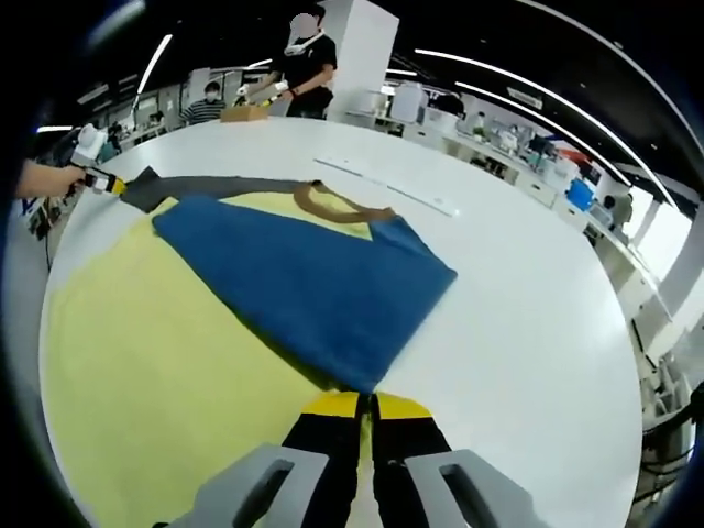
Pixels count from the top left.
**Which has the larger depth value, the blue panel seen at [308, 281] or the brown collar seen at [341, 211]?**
brown collar

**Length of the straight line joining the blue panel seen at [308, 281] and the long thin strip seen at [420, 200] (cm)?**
24.8

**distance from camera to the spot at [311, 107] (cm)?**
112.8

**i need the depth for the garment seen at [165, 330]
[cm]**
12.1

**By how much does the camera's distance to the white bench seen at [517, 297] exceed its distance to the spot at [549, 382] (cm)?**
7.3

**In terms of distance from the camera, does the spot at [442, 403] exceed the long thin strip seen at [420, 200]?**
no

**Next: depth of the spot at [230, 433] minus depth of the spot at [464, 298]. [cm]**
-10.8

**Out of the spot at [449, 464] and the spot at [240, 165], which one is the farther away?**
spot at [240, 165]

